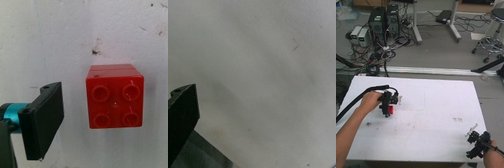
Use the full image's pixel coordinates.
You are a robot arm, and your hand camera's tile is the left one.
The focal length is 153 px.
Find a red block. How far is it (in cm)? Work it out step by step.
Location: (115, 101)
Edge pixels: (87, 96), (143, 96)
Span in pixels = 143 - 87 = 56 px
Real span: about 3.0 cm
Distance = focal length * real span / span in pixels = 153 * 3.0 / 56 = 8.2 cm
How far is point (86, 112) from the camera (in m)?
0.128
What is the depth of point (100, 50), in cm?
11.4
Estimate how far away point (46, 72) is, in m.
0.118
